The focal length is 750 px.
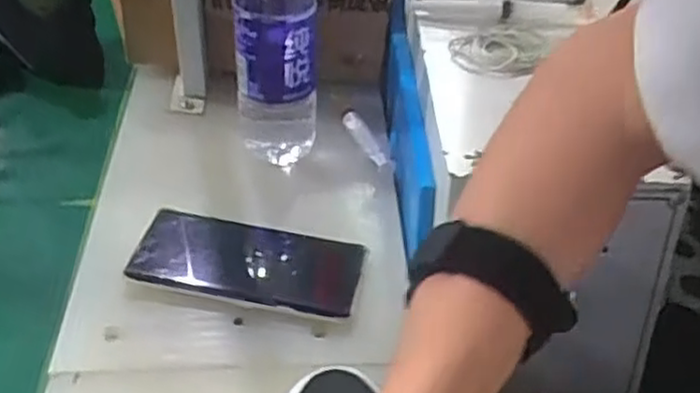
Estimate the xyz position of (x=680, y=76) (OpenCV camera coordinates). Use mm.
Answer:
(121, -44, 274)

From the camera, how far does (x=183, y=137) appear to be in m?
0.651

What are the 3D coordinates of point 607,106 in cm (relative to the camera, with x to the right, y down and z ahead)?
(10.2, -3.6, 29.7)

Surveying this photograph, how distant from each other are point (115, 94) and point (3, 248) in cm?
22.8

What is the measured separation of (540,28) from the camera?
0.638 metres

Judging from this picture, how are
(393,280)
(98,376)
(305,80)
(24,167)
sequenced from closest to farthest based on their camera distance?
(98,376) → (393,280) → (305,80) → (24,167)

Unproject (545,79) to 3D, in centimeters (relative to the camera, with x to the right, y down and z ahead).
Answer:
(8.4, -5.0, 32.5)

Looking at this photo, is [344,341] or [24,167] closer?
[344,341]

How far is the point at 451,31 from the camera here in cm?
63.7

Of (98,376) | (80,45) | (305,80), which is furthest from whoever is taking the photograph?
(80,45)

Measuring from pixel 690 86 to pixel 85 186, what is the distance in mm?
530

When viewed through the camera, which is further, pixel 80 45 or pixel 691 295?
pixel 80 45

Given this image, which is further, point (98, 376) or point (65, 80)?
point (65, 80)

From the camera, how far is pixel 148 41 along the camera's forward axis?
730 mm

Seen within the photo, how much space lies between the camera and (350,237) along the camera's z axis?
0.562 m

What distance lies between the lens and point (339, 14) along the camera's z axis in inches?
27.90

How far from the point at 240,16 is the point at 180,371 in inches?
10.42

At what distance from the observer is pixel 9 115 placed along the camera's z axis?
2.462ft

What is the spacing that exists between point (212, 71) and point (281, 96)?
0.482 ft

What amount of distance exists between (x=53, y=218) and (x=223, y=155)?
0.158 meters

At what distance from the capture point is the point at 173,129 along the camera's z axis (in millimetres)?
665

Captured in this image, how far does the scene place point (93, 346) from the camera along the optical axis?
485mm

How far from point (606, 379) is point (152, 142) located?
1.340 ft
